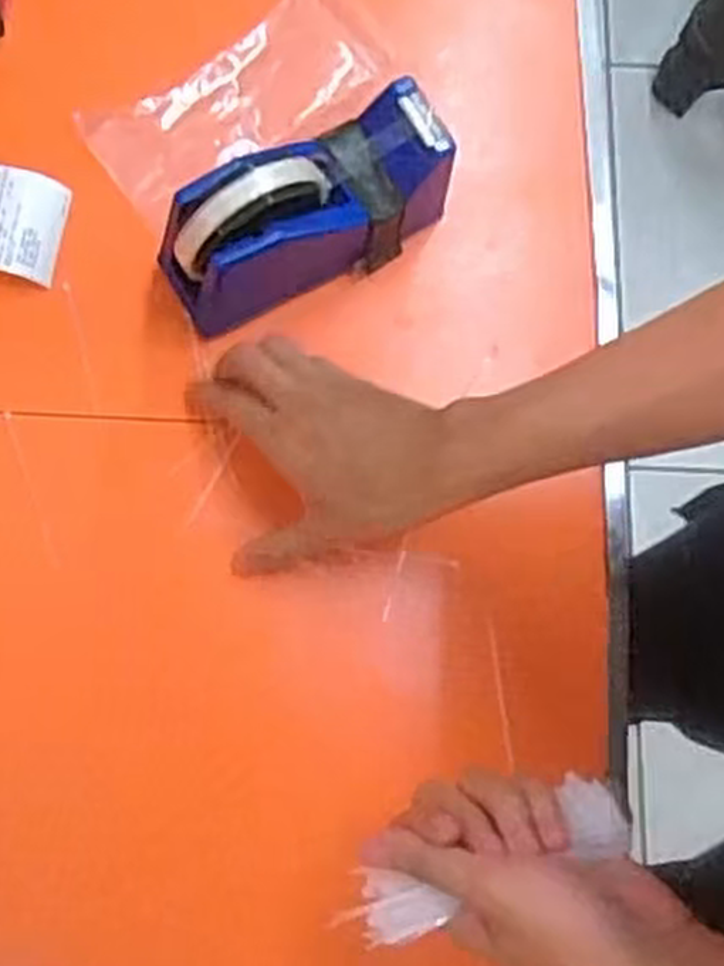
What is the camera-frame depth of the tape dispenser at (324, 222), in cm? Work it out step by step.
Opposite edges: (166, 280), (454, 139)
Real size across the view ~ 17.1 cm
Size in pixels = sqrt((454 - 166)**2 + (280 - 139)**2) = 321 px
Focal length ~ 1090 px
Distance = focal length * real size / size in pixels = 1090 * 17.1 / 321 = 58.1 cm
